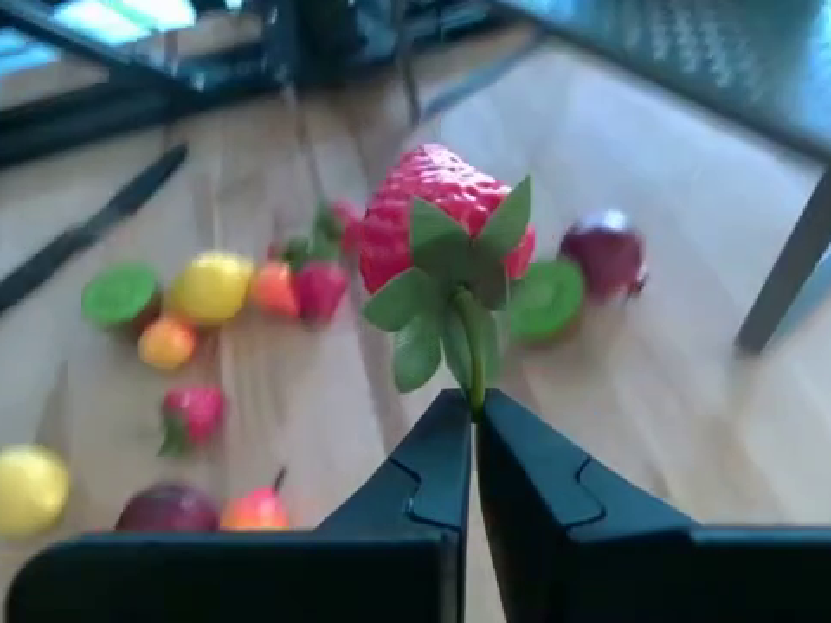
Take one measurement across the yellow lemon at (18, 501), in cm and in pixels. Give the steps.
Real span ≈ 4.6 cm
Endpoints: (18, 445), (18, 537)
Span in the image = 537 − 445 = 92 px
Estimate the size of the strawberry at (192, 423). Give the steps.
Real span ≈ 3.5 cm
Endpoints: (192, 386), (192, 447)
Span in the image = 447 − 386 = 61 px
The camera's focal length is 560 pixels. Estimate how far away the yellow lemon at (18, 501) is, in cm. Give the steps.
Depth = focal length × real span / span in the image = 560 × 4.6 / 92 = 28.0 cm
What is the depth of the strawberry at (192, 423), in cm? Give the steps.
Depth = focal length × real span / span in the image = 560 × 3.5 / 61 = 32.1 cm
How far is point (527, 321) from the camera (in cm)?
30.6
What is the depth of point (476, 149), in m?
0.433
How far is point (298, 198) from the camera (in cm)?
42.9
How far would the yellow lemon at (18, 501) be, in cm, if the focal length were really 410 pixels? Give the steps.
Depth = focal length × real span / span in the image = 410 × 4.6 / 92 = 20.5 cm
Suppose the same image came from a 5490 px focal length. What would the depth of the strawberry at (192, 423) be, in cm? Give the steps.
Depth = focal length × real span / span in the image = 5490 × 3.5 / 61 = 315.0 cm
